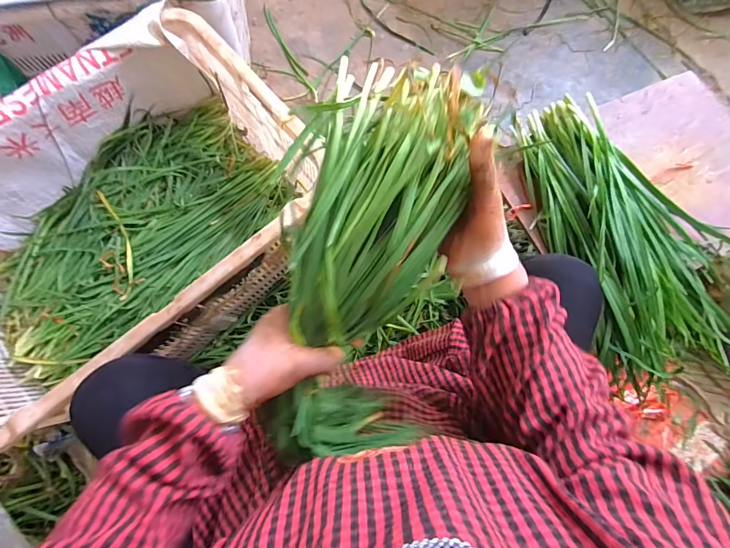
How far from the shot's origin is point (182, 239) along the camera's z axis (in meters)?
0.758

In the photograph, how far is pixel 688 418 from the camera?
34.52 inches

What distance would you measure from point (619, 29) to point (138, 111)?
129.5 cm

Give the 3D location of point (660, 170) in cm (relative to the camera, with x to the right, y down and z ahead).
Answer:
(51.0, -17.8, 65.6)

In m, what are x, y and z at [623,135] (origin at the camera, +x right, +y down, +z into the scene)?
(0.467, -0.250, 0.689)

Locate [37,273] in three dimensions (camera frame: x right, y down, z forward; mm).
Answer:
(-636, -1, 742)

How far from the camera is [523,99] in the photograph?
1039 millimetres

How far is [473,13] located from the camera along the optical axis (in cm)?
111.1

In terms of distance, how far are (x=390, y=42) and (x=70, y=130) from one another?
32.99 inches

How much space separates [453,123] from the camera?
0.973 feet

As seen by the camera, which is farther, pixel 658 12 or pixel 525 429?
pixel 658 12

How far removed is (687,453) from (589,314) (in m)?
0.678

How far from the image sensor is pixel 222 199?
79.1cm

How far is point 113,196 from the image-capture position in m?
0.772

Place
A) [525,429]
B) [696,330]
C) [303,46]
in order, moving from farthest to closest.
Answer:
[303,46] → [696,330] → [525,429]

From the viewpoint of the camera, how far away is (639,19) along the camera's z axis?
1099mm

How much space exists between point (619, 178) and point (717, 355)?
1.059 feet

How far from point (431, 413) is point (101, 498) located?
331 millimetres

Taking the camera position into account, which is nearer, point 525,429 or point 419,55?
point 525,429

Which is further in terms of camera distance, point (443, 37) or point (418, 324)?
point (443, 37)

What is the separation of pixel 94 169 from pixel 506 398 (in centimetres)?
90.4

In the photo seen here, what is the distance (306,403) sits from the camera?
366 mm

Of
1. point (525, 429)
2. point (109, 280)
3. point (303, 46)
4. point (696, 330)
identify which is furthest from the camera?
point (303, 46)
